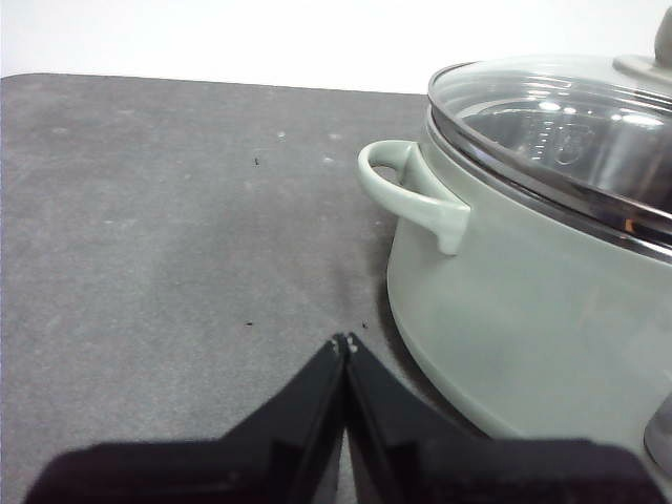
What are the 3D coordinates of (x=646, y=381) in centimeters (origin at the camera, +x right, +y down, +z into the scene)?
(10.7, 4.6, 17.0)

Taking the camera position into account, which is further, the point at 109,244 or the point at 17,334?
the point at 109,244

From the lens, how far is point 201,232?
1.239 ft

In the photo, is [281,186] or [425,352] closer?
[425,352]

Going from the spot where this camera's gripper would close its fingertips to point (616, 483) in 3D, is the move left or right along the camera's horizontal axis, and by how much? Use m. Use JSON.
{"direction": "right", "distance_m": 0.030}

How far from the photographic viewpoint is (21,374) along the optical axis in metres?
0.253

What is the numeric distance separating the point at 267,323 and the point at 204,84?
0.509 meters

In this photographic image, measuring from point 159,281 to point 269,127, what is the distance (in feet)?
1.007

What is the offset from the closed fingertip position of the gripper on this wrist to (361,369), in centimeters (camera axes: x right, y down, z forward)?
(0.4, -0.1, -2.6)

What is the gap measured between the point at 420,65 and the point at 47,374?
2.186 ft

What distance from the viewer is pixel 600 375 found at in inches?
7.07

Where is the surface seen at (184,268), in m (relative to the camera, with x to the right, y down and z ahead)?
(-0.113, 0.011, 0.339)

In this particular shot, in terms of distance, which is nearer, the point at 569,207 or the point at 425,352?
the point at 569,207

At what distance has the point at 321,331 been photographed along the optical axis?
30.1 cm

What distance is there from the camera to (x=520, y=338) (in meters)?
0.196

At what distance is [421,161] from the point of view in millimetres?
234

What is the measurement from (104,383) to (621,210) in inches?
9.92

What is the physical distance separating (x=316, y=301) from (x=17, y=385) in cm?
17.2

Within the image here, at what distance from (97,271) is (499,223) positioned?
0.884 ft

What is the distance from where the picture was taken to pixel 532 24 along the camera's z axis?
73.1 centimetres

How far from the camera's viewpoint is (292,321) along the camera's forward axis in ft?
1.002

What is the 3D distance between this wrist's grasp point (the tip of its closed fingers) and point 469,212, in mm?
95

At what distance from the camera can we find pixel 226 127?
564mm

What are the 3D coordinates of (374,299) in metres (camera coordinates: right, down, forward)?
(0.021, 0.033, 0.331)

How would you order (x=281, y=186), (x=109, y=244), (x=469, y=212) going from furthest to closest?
1. (x=281, y=186)
2. (x=109, y=244)
3. (x=469, y=212)

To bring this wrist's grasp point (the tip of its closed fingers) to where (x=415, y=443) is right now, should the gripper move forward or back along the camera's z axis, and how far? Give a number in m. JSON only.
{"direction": "back", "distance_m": 0.074}

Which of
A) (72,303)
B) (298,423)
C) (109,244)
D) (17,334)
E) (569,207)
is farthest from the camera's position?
(109,244)
